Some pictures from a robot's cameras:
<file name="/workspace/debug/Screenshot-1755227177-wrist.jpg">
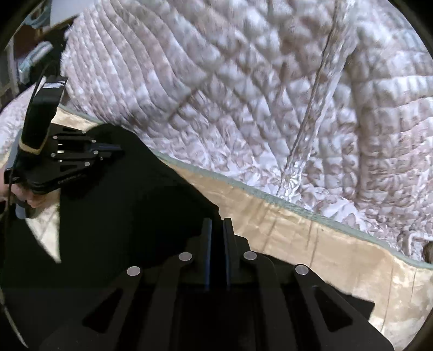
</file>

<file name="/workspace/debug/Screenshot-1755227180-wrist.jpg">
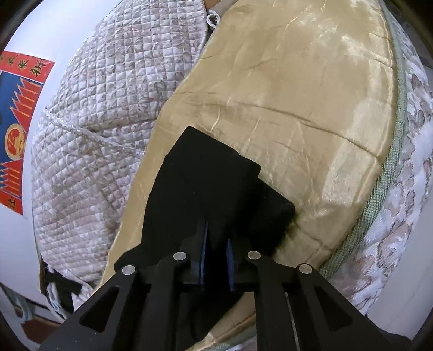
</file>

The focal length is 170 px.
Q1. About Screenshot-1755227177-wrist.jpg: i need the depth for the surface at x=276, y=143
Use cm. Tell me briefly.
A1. Estimated at 23.2cm.

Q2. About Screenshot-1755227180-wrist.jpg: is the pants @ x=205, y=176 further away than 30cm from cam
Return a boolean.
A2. false

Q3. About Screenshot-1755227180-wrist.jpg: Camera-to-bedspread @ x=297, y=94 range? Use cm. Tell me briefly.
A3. 11.3cm, roughly.

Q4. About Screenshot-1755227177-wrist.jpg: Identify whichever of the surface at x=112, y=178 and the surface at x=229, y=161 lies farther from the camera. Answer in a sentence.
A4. That's the surface at x=229, y=161.

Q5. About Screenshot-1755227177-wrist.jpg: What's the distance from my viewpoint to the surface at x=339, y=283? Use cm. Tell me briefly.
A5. Depth: 11.6cm.

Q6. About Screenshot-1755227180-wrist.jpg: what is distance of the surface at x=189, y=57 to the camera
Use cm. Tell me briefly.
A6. 46.4cm, roughly.

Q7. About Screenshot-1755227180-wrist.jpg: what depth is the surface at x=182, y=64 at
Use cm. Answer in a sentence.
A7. Its depth is about 46.4cm.

